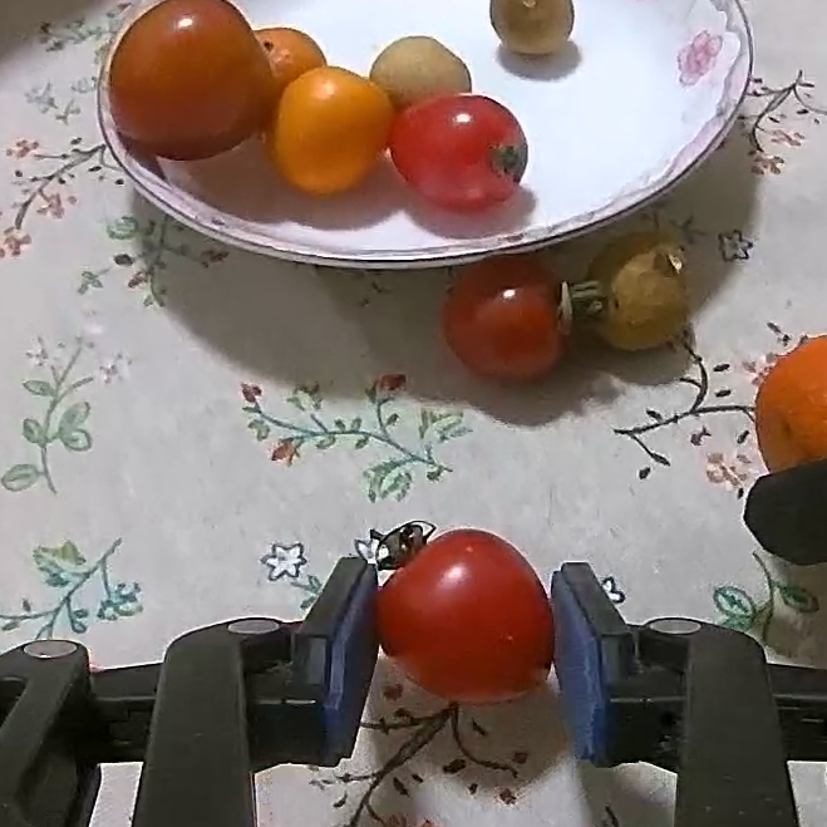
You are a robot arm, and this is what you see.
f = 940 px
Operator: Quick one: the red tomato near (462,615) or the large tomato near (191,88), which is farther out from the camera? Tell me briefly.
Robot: The large tomato is farther.
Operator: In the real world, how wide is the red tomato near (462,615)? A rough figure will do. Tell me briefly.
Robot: Somewhere near 3 cm.
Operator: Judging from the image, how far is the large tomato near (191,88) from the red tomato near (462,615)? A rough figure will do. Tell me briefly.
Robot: Best guess: 14 cm.
